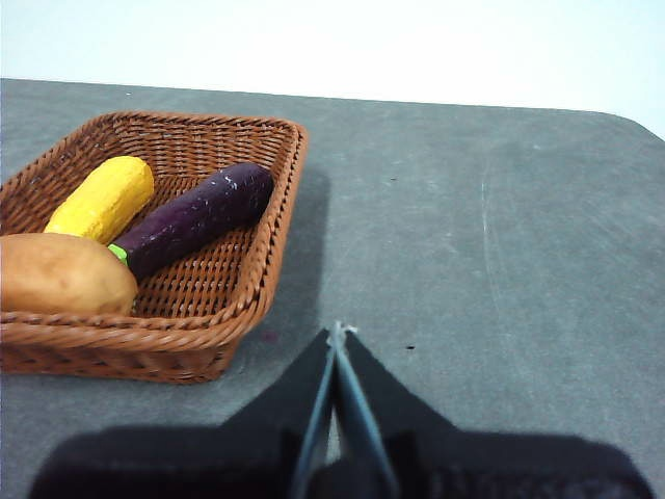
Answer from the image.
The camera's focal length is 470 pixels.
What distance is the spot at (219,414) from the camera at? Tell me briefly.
Approximately 9.7 in.
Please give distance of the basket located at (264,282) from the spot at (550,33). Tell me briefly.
Straight line: 24.5 in.
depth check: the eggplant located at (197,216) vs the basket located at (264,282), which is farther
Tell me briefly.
The eggplant sits farther back.
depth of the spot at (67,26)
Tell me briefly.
Its depth is about 26.8 in.
